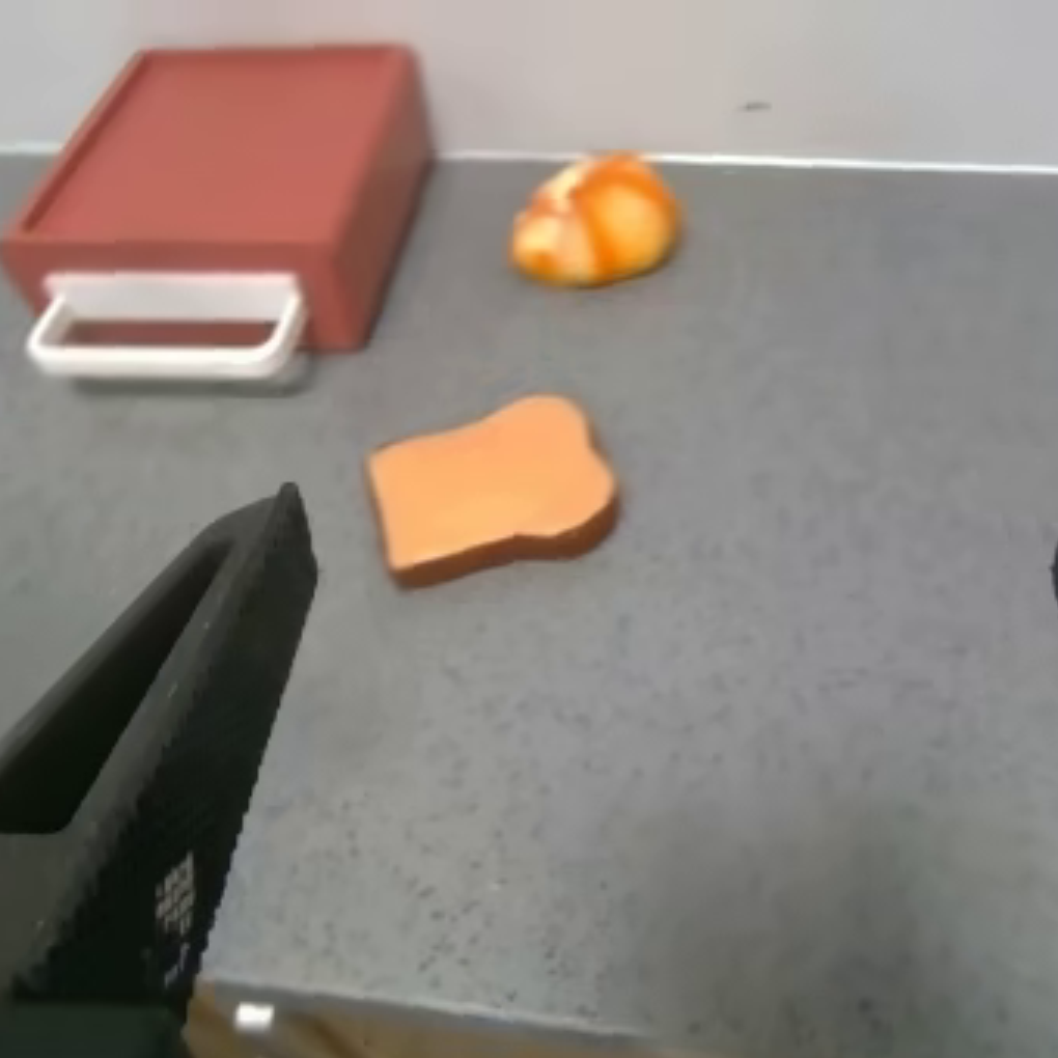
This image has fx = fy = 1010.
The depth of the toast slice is 49.9 centimeters.
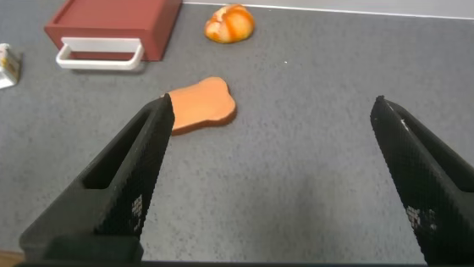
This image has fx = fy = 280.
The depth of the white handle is 51.2 centimeters.
